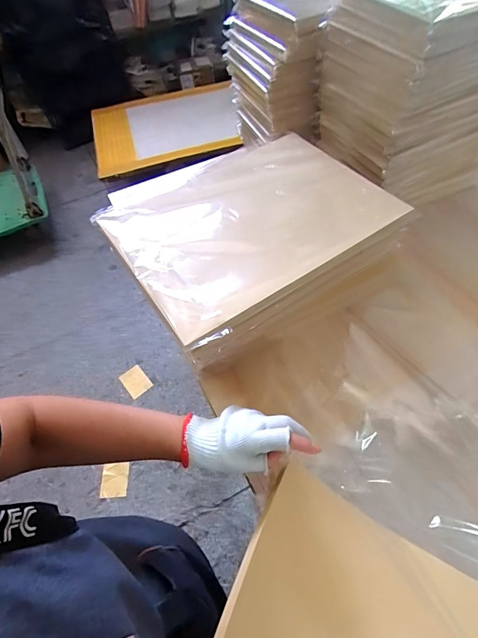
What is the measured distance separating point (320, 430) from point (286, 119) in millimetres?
658

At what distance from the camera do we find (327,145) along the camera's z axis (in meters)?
0.82

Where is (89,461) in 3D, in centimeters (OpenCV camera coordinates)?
(-17.3, 16.5, 40.7)

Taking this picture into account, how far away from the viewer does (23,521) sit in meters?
0.23

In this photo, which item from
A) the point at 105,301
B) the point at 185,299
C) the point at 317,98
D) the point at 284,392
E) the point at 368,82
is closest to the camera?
the point at 185,299

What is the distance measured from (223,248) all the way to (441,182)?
0.55m

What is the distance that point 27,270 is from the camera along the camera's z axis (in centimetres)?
187.4

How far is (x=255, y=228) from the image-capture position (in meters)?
0.56

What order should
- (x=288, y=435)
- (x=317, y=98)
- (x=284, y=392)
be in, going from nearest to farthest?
(x=288, y=435) → (x=284, y=392) → (x=317, y=98)

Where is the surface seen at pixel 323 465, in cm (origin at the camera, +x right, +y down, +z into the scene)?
(12.3, 21.5, 51.5)

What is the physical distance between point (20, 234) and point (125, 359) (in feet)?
3.11

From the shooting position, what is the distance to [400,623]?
1.235 ft

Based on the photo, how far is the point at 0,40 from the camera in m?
2.04

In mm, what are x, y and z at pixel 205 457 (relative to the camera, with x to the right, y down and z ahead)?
(-39, 163, 413)

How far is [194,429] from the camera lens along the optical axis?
430 mm

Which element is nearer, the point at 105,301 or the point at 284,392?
the point at 284,392

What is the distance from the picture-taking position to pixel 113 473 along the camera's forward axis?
1.29 m

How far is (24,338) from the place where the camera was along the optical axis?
1649mm

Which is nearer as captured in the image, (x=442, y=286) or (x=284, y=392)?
(x=284, y=392)

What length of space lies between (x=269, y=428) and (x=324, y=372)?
0.23 metres

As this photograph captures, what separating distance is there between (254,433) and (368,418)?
236 millimetres

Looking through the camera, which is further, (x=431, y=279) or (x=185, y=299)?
(x=431, y=279)

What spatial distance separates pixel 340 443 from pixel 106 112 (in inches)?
96.68
